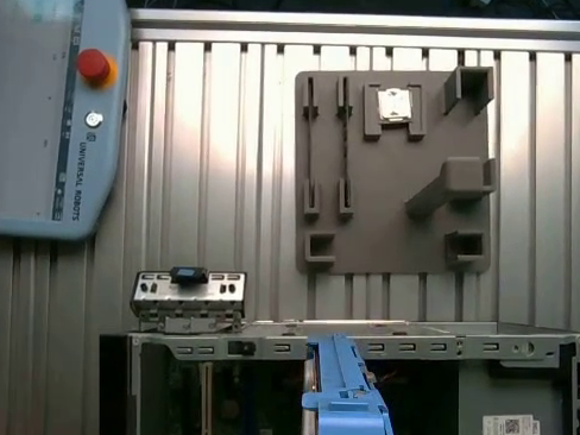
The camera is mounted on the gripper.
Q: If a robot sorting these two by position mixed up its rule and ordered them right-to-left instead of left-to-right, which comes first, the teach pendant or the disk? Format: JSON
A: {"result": "the disk"}
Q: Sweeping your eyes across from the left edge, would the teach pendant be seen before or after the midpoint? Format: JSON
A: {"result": "before"}
